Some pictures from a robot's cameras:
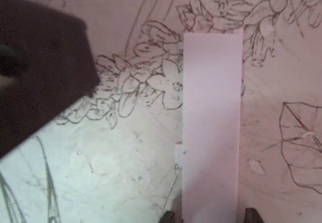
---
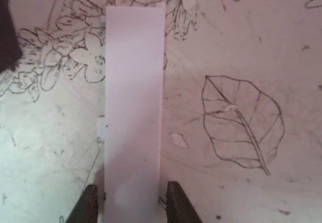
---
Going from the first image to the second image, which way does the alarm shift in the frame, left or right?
Left

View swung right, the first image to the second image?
Yes

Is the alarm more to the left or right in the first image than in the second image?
Right

